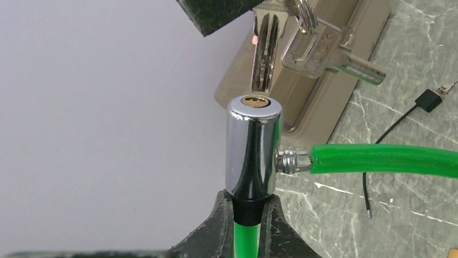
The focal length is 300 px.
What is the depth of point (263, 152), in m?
0.115
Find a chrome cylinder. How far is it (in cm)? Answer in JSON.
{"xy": [254, 111], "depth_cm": 11.0}
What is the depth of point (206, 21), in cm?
8.1
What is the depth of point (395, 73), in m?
0.637
